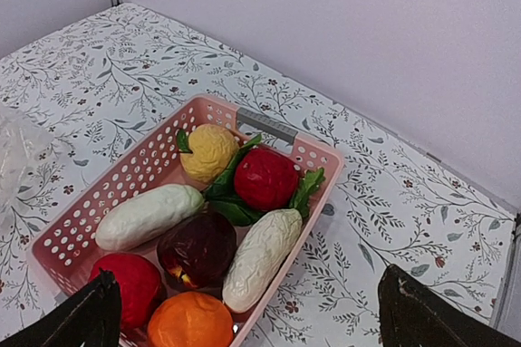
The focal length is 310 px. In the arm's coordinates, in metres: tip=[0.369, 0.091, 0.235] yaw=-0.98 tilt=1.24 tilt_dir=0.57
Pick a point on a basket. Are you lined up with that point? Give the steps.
Basket: at (63, 255)
Where the gripper would land if lowered vertically: (239, 340)
Offset right in the picture ~ -0.186 m
Offset up in the picture ~ 0.076 m
Picture right, in the arm's axes = (cos(yaw), sin(yaw)) = (cos(-0.98), sin(-0.98)) = (0.557, -0.830)
Picture up, in the arm's axes = (-sin(yaw), cos(yaw)) = (0.830, 0.557)
Move = offset right * picture right + offset up * picture up = -0.186 * (0.557, -0.830) + 0.076 * (0.830, 0.557) = (-0.041, 0.197) m
Goal = tip + move = (0.369, 0.091) + (-0.041, 0.197) = (0.328, 0.288) m
Length of the move = sqrt((-0.041)**2 + 0.197**2) = 0.201 m
Lined up (within 0.02 m)? 0.201 >= 0.02, so no
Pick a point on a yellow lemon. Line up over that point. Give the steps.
Yellow lemon: at (214, 146)
Where the gripper would land if lowered vertically: (239, 340)
Offset right in the picture ~ -0.028 m
Offset up in the picture ~ 0.210 m
Picture right, in the arm's axes = (cos(yaw), sin(yaw)) = (cos(-0.98), sin(-0.98)) = (0.557, -0.830)
Picture up, in the arm's axes = (-sin(yaw), cos(yaw)) = (0.830, 0.557)
Move = offset right * picture right + offset up * picture up = -0.028 * (0.557, -0.830) + 0.210 * (0.830, 0.557) = (0.159, 0.140) m
Goal = tip + move = (0.369, 0.091) + (0.159, 0.140) = (0.528, 0.231) m
Length of the move = sqrt(0.159**2 + 0.140**2) = 0.212 m
Lined up before moving (within 0.02 m)? 0.212 >= 0.02, so no
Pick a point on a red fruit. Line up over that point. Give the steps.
Red fruit: at (266, 177)
Where the gripper would land if lowered vertically: (239, 340)
Offset right in the picture ~ 0.031 m
Offset up in the picture ~ 0.172 m
Picture right, in the arm's axes = (cos(yaw), sin(yaw)) = (cos(-0.98), sin(-0.98)) = (0.557, -0.830)
Picture up, in the arm's axes = (-sin(yaw), cos(yaw)) = (0.830, 0.557)
Move = offset right * picture right + offset up * picture up = 0.031 * (0.557, -0.830) + 0.172 * (0.830, 0.557) = (0.160, 0.070) m
Goal = tip + move = (0.369, 0.091) + (0.160, 0.070) = (0.529, 0.161) m
Length of the move = sqrt(0.160**2 + 0.070**2) = 0.175 m
Lined up before moving (within 0.02 m)? 0.175 >= 0.02, so no
